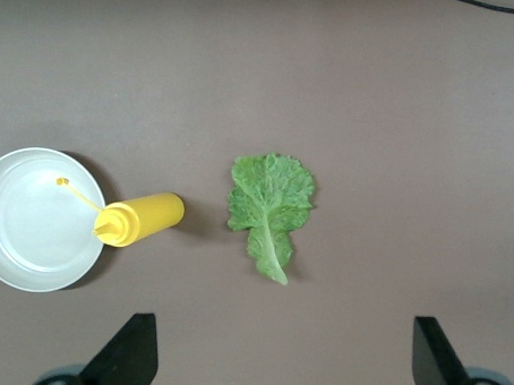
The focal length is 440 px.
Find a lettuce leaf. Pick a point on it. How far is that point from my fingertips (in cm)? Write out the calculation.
Where the fingertips would meet: pixel (288, 327), depth ≈ 16.4 cm
Lettuce leaf: pixel (271, 205), depth ≈ 57.4 cm
Ahead = object depth - fingertip depth = 57.4 - 16.4 = 41.0 cm
Right of the fingertips ≈ -5.0 cm
Down from the fingertips ≈ -1.0 cm
Total distance = √(ahead² + right² + down²) = √(41.0² + (-5.0)² + (-1.0)²) = 41.3 cm
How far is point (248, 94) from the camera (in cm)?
59.2
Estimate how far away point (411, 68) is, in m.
0.576
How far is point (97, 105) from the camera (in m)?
0.608
